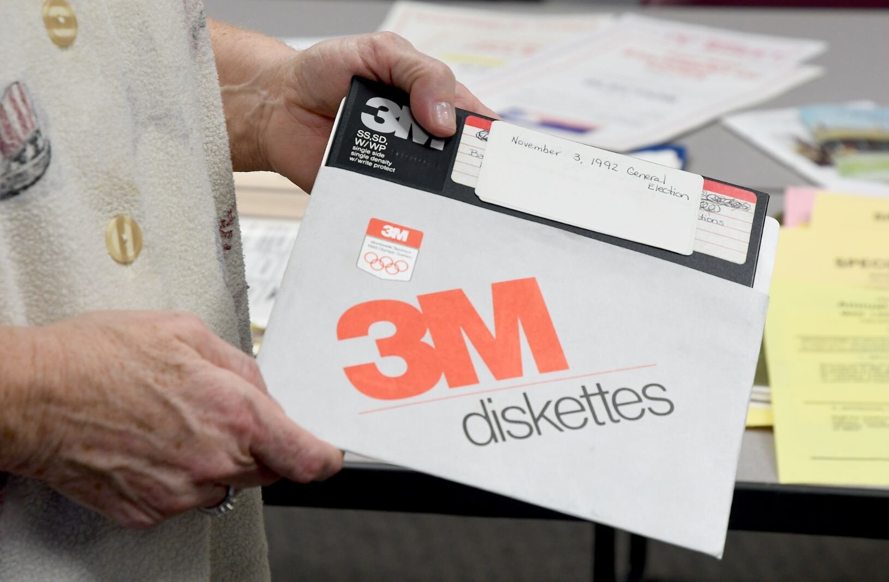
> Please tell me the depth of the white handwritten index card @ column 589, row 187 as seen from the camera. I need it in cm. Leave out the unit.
59.6
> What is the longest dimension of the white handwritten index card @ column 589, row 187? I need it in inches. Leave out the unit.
4.0
